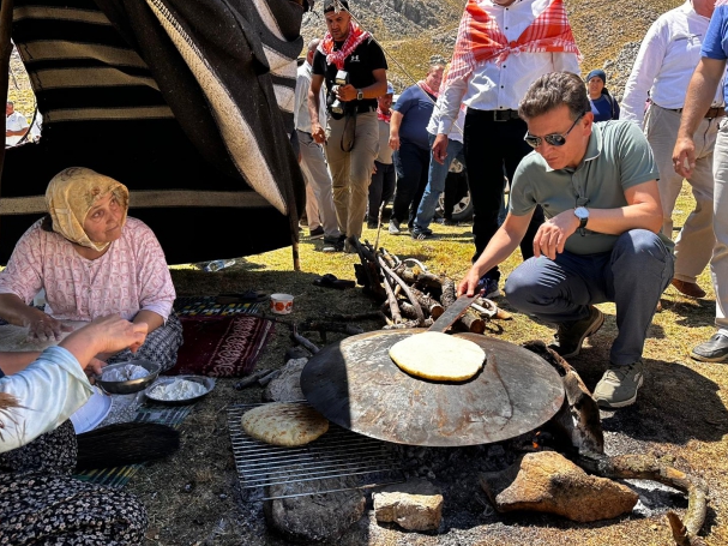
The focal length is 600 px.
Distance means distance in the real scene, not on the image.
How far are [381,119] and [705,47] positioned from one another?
4.96m

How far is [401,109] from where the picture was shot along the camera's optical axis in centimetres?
751

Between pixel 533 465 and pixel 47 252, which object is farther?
pixel 47 252

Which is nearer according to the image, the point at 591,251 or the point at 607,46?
the point at 591,251

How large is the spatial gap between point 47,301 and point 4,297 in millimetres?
282

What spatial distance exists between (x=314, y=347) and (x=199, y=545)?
1.73m

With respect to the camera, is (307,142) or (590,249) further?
(307,142)

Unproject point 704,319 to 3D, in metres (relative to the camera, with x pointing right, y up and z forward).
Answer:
(2.45, -0.34, 4.24)

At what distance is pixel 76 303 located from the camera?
10.6ft

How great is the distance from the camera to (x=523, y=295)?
3.28 metres

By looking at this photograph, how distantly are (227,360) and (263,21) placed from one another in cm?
195

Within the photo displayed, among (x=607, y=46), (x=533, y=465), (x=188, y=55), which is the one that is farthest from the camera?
(x=607, y=46)

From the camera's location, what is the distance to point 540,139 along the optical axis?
2.89m

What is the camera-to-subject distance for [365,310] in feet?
15.0

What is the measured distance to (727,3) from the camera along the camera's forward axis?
10.8 ft

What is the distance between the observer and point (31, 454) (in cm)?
201

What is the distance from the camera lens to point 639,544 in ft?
6.76

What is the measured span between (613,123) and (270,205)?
9.24 ft

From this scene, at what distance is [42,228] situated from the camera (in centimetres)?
315

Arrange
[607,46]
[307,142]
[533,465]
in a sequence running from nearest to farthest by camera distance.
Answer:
[533,465]
[307,142]
[607,46]

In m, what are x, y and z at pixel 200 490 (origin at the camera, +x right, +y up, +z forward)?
(-0.65, -0.86, 2.37)

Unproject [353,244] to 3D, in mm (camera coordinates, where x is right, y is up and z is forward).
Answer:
(-96, 259, 5359)

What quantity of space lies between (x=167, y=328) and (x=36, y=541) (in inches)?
75.7
